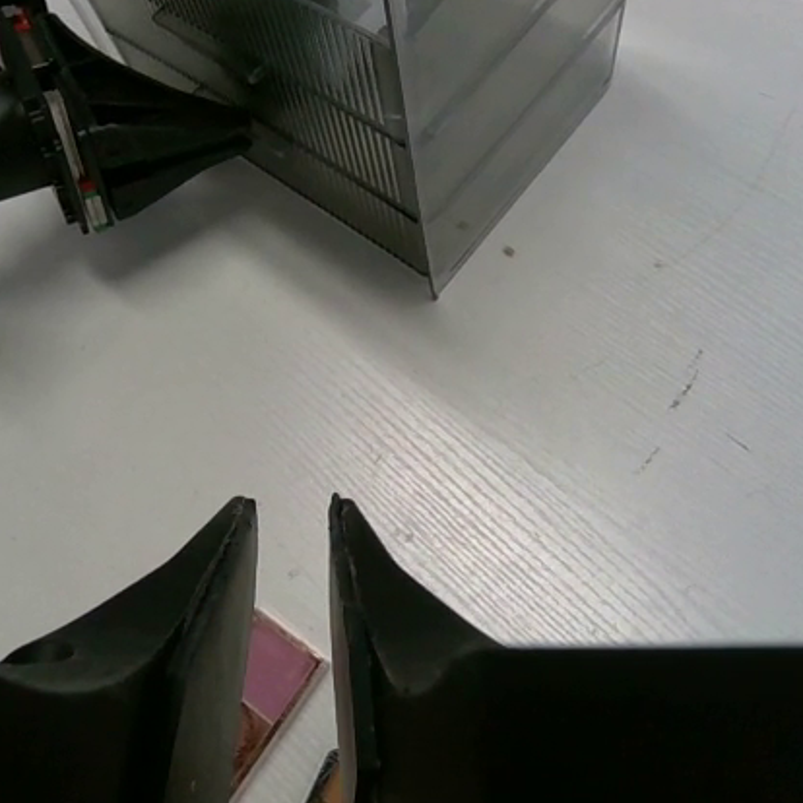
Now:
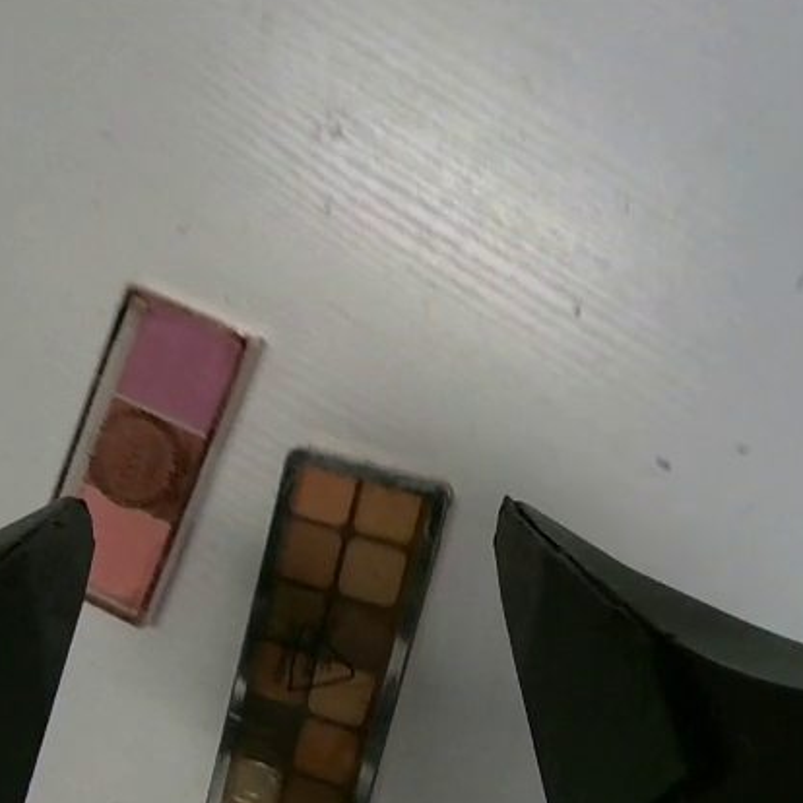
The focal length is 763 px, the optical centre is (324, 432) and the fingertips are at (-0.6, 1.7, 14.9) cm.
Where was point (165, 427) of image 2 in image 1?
[247, 711]
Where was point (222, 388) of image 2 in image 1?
[294, 692]
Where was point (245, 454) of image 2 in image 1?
[296, 746]
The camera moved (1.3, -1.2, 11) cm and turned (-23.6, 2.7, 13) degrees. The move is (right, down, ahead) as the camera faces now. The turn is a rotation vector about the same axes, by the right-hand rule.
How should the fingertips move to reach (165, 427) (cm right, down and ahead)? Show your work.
Same point in image 1: (247, 711)
Lens distortion: small
With the camera's turn undone = (247, 711) rotated by (23.6, -2.7, -13) degrees = (243, 401)
Parallax in x = 243 − 165 = 78 px
Pixels from centre = 243 − 324 = -81 px
Depth = (focal length × move right − pixels from centre × move ahead) ÷ parallax = (763 × 1.3 − (-81) × 11) ÷ 78 = (991.9 − (-891)) ÷ 78 = 1882.9 ÷ 78 = 24.1 cm
Right of the camera = (x − centre x) × depth ÷ focal length = (165 − 324) × 24.1 ÷ 763 = -5.0 cm
Down from the camera = (y − centre y) × depth ÷ focal length = (427 − 432) × 24.1 ÷ 763 = -0.2 cm
Offset = (right, down, depth) − fingertips = (-5.0, -0.2, 24.1) − (-0.6, 1.7, 14.9) = (-4.4, -1.9, 9.2) cm
Between the fingers? no
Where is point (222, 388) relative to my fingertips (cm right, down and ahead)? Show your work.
Same point in image 1: (294, 692)
Lens distortion: small
With the camera's turn undone = (294, 692) rotated by (23.6, -2.7, -13) degrees = (282, 375)
Parallax in x = 282 − 222 = 60 px
Pixels from centre = 282 − 324 = -42 px
Depth = (focal length × move right − pixels from centre × move ahead) ÷ parallax = (763 × 1.3 − (-42) × 11) ÷ 60 = (991.9 − (-462)) ÷ 60 = 1453.9 ÷ 60 = 24.2 cm
Right of the camera = (x − centre x) × depth ÷ focal length = (222 − 324) × 24.2 ÷ 763 = -3.2 cm
Down from the camera = (y − centre y) × depth ÷ focal length = (388 − 432) × 24.2 ÷ 763 = -1.4 cm
Offset = (right, down, depth) − fingertips = (-3.2, -1.4, 24.2) − (-0.6, 1.7, 14.9) = (-2.6, -3.1, 9.3) cm
Between the fingers? no
